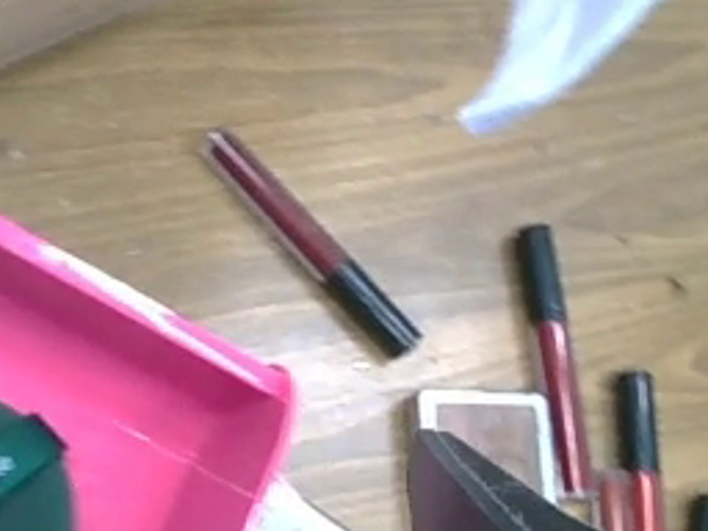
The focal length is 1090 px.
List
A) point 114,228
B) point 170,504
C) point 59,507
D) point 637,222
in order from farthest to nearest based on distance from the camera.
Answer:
point 637,222
point 114,228
point 170,504
point 59,507

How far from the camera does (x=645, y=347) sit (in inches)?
17.29

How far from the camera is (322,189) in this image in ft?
1.33

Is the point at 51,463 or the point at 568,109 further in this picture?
the point at 568,109

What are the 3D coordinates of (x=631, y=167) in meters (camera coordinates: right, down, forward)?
(0.112, -0.040, 0.465)

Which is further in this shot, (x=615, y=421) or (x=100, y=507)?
(x=615, y=421)

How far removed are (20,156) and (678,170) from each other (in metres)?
0.27

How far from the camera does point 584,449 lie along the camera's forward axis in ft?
1.32

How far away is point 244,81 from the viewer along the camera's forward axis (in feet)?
1.34

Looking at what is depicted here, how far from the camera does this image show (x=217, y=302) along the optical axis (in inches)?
14.76

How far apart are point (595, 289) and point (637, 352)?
29 mm

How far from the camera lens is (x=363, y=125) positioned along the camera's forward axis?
421mm

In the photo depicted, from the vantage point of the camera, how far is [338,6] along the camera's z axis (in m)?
0.43

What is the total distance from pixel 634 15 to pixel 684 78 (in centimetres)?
29.3

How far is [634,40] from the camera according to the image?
19.21 inches

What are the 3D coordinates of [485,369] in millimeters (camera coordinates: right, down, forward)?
(47, 39, 408)

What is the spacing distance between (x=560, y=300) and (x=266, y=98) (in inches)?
5.23

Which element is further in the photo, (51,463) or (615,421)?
(615,421)

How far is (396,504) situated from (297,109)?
0.15 meters

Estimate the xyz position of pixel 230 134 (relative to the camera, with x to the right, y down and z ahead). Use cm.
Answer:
(-4.5, -4.7, 38.7)

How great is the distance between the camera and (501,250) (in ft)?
1.40

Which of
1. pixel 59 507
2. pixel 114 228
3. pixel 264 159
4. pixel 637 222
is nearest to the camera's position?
pixel 59 507

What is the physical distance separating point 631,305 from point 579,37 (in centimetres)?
23.1
